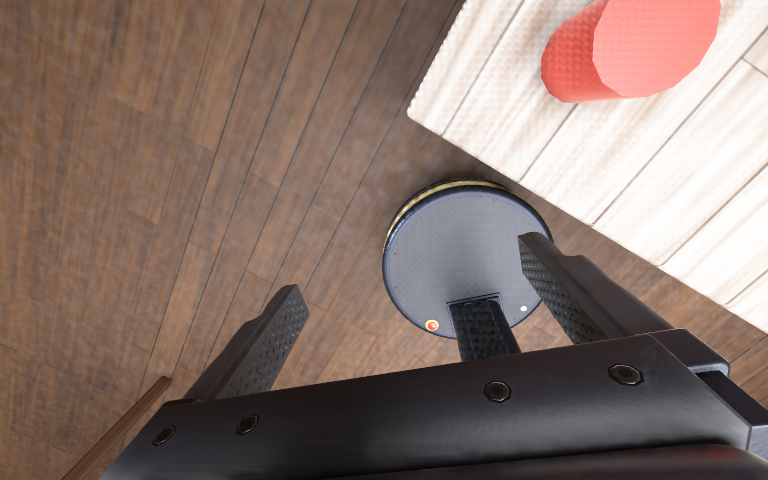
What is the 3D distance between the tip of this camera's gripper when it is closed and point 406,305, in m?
0.988

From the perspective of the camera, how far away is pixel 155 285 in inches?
58.79

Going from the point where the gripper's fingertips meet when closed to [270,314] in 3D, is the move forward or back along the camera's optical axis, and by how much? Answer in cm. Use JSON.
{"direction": "back", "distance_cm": 1.8}

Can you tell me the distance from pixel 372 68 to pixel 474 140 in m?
0.783

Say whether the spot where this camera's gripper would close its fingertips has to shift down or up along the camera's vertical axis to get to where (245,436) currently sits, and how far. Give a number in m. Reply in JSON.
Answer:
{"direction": "down", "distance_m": 0.020}

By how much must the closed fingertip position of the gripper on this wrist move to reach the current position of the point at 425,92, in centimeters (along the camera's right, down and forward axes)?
(4.9, -23.1, 28.8)

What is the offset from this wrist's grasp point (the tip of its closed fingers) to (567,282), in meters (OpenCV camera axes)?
(0.049, -0.005, -0.055)

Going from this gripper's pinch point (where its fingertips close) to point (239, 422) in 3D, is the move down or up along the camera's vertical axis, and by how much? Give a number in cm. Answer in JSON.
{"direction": "down", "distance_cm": 1.9}

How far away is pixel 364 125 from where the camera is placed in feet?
3.763

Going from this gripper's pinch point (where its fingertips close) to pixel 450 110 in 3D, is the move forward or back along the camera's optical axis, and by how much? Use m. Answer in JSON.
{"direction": "forward", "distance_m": 0.294}

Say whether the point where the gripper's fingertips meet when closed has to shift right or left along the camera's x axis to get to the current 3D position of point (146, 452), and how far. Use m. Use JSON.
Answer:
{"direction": "left", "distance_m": 0.060}

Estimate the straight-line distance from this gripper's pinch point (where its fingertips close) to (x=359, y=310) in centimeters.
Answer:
133.4

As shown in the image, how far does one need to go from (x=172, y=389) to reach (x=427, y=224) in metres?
1.776

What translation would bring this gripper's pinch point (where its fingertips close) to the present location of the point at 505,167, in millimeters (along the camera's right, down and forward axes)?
(175, -130, 316)

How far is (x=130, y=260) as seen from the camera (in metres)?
1.453

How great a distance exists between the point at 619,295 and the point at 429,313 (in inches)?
42.05

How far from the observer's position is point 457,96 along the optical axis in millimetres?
441

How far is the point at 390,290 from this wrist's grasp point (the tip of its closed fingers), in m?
0.959

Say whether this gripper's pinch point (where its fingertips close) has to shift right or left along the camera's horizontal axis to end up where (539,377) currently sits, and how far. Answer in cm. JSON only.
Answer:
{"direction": "right", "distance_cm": 1.7}

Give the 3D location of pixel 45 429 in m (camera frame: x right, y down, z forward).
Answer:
(-2.173, 1.216, 1.978)
